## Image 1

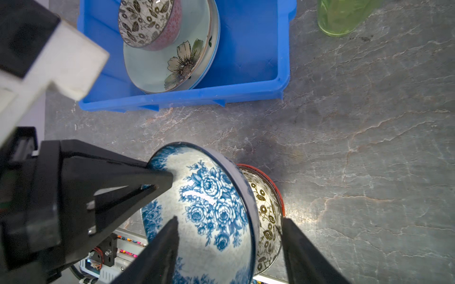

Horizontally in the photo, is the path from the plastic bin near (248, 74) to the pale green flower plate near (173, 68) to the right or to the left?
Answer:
left
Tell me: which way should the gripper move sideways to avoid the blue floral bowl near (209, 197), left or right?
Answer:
right
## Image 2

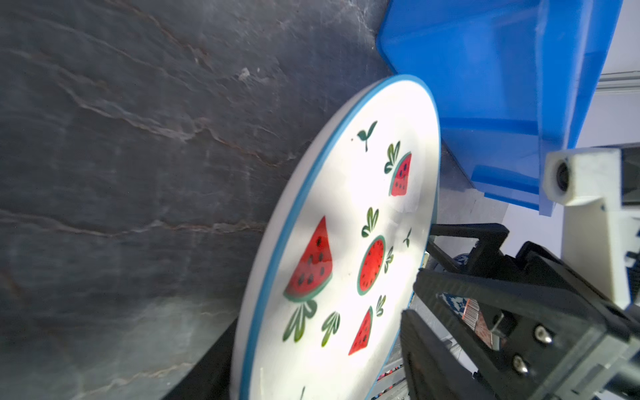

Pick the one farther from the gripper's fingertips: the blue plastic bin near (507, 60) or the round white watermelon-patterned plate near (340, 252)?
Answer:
blue plastic bin
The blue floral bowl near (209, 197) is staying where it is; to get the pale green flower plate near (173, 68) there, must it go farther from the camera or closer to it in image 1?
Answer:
closer
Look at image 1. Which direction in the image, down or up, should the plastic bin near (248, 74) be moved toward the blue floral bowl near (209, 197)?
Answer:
down
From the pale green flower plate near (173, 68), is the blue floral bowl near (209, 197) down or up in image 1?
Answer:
down
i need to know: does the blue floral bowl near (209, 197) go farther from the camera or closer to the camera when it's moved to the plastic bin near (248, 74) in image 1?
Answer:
farther
